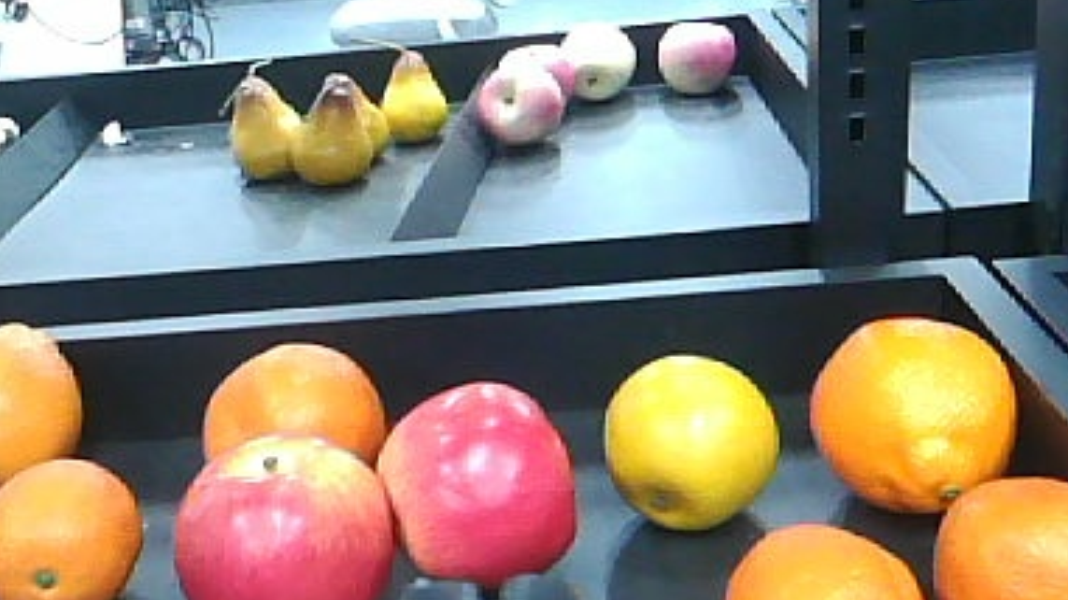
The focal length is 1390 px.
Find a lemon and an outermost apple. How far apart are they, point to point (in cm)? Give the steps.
Lemon: at (688, 424), depth ≈ 65.3 cm
Outermost apple: at (281, 528), depth ≈ 58.4 cm
Gap in the image plane ≈ 18.5 cm
Depth gap = 65.3 − 58.4 = 6.9 cm
Distance = √(gap in the image plane² + depth gap²) = √(18.5² + 6.9²) = 19.7 cm
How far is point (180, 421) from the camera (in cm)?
84.5
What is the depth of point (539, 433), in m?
0.628
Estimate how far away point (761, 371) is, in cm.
82.0
